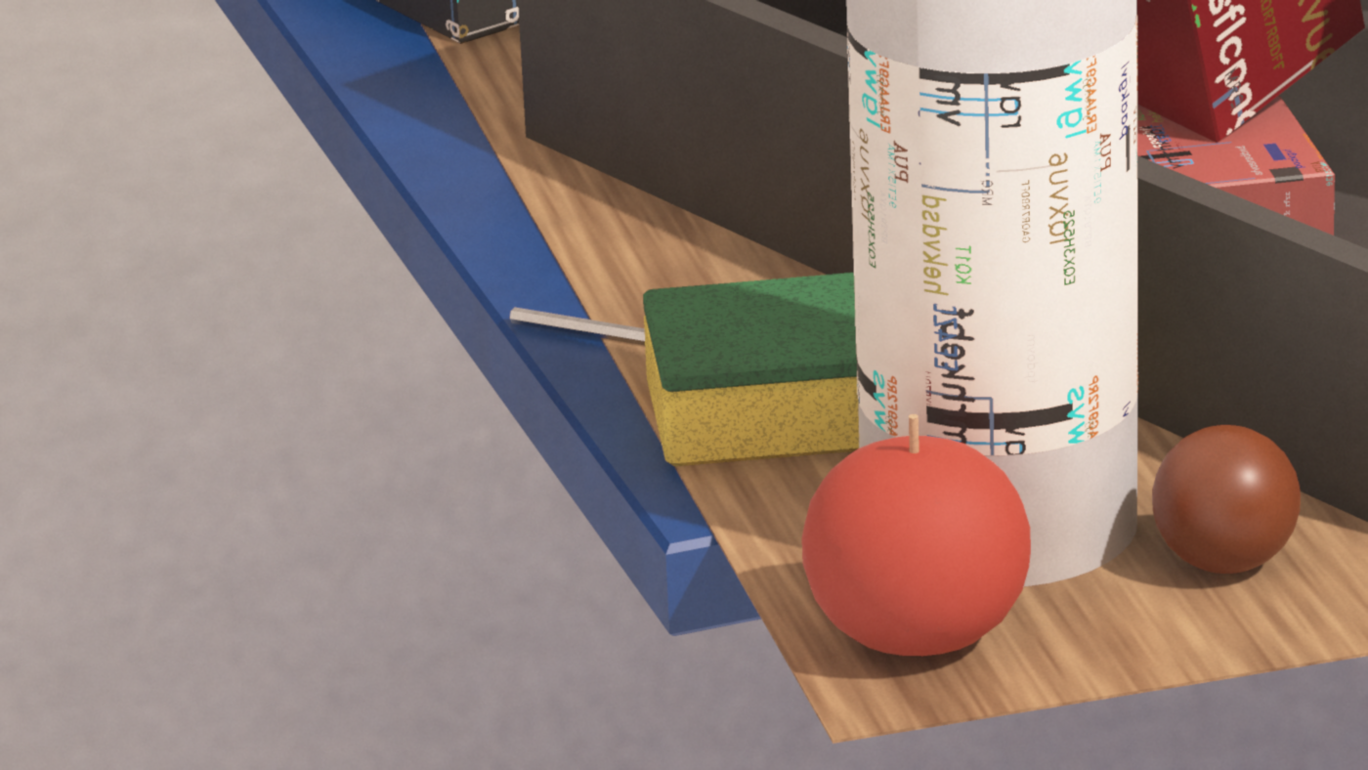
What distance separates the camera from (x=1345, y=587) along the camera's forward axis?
55.24 inches

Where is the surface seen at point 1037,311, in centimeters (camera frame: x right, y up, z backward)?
(9.3, 1.9, -137.6)

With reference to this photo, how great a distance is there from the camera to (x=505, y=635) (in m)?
2.71

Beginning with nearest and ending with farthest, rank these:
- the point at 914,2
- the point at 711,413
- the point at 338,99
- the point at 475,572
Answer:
1. the point at 914,2
2. the point at 711,413
3. the point at 338,99
4. the point at 475,572

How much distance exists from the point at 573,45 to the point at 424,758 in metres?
0.98

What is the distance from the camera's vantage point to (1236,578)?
1410 millimetres

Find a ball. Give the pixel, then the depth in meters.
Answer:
[1225,499], 1.389 meters

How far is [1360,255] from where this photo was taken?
4.641 ft

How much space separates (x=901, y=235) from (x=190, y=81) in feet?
6.77

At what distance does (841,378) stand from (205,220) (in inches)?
69.15

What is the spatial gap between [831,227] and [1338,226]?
0.516 ft

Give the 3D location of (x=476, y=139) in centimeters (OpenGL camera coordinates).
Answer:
(-6.8, 8.0, -170.3)

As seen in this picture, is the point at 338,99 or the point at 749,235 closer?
the point at 749,235

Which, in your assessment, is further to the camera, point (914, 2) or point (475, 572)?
point (475, 572)

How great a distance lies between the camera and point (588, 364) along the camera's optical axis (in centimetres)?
154.8

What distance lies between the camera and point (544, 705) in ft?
8.66

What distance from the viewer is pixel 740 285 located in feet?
4.99

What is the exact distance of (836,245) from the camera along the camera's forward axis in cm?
158.7
